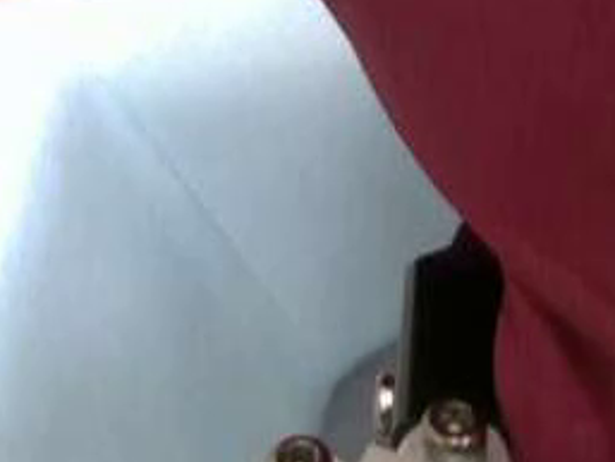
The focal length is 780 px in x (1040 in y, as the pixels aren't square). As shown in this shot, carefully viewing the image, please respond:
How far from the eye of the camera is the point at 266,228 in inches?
25.47

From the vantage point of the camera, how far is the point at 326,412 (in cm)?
76.8

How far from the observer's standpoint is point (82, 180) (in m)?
0.55

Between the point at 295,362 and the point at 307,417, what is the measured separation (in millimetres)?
41

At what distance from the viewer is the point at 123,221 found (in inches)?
22.55

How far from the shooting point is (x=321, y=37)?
0.58m

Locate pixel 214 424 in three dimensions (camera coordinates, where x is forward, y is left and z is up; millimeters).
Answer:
(619, 68, -112)

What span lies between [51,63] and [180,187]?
107 mm

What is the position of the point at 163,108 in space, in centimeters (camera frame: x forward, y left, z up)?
(58.0, 9.8, 6.5)

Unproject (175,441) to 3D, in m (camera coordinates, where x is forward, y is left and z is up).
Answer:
(0.574, 0.090, -0.112)

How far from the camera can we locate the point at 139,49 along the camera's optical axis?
0.57 metres

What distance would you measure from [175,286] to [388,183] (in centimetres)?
18.3

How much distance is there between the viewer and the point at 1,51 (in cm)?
57.5

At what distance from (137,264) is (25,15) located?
5.97 inches

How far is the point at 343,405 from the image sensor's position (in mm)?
758

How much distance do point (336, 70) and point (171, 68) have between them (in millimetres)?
117

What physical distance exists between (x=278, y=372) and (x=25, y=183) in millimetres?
274

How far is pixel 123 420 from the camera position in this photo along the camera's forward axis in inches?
21.06
